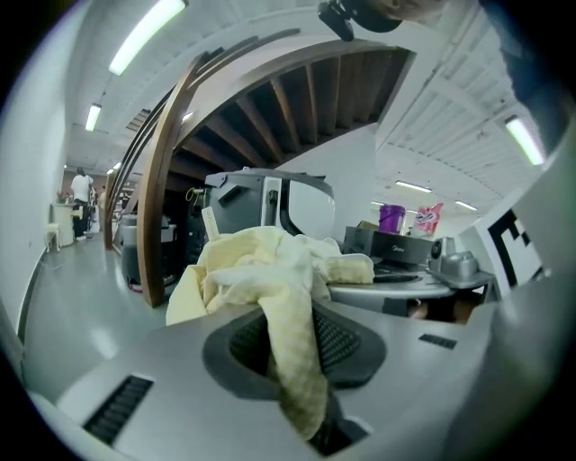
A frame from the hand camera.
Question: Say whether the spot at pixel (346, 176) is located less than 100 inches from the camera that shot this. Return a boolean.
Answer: true

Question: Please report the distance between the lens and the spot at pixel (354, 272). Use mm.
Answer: 127 millimetres

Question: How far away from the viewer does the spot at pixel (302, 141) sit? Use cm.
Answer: 166.5 centimetres

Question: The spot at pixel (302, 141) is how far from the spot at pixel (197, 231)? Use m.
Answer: 1.747 metres

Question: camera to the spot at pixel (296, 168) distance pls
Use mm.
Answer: 1803 millimetres

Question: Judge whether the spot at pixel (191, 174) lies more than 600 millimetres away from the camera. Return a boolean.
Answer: true

